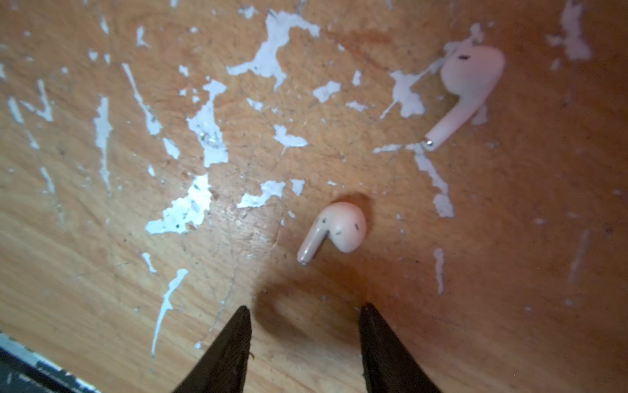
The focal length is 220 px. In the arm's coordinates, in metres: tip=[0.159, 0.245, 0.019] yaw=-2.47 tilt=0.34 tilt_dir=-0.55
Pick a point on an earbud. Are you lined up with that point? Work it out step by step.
Earbud: at (341, 220)
Spot straight below the gripper: (305, 307)
Gap right in the picture ~ 0.015 m
Gap up in the picture ~ 0.041 m
Picture right, in the arm's axes = (cos(yaw), sin(yaw)) = (cos(-2.47), sin(-2.47)) = (-0.783, -0.622)
Picture up, in the arm's axes = (-sin(yaw), cos(yaw)) = (0.622, -0.783)
Move = gap right * picture right + gap up * picture up = 0.015 * (-0.783, -0.622) + 0.041 * (0.622, -0.783) = (0.014, -0.041) m
Goal = tip + move = (0.159, 0.245) + (0.014, -0.041) = (0.173, 0.204) m
Distance to move = sqrt(0.014**2 + (-0.041)**2) = 0.043 m
Lined up (within 0.02 m)? 0.043 >= 0.02, so no
